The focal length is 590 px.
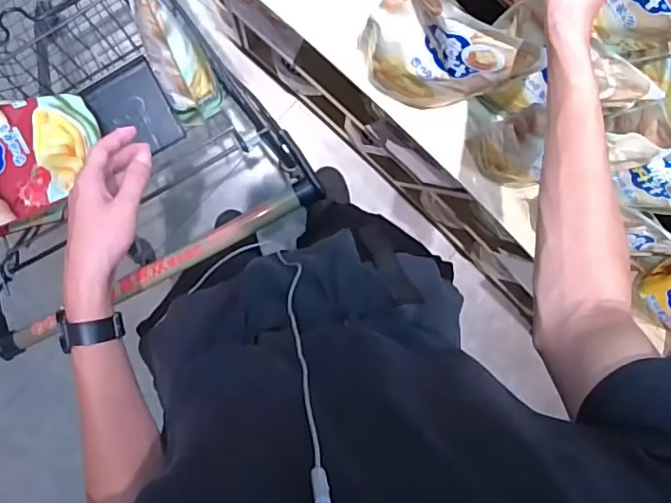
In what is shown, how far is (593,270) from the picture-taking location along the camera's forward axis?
0.439 m

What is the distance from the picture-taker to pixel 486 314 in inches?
64.90

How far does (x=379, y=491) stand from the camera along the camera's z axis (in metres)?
0.257

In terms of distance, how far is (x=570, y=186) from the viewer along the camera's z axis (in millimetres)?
463

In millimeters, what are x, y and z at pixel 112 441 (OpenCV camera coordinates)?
(-179, 170, 456)

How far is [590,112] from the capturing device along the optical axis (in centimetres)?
46.1

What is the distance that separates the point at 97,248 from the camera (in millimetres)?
464

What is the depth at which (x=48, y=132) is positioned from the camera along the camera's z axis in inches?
29.35

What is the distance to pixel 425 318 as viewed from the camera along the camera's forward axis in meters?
0.521

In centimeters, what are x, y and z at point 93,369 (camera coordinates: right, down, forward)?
(-19.7, 10.6, 45.7)

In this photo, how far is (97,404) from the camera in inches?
17.92

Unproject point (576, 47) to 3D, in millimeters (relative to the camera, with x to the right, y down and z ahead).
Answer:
(221, -165, 464)
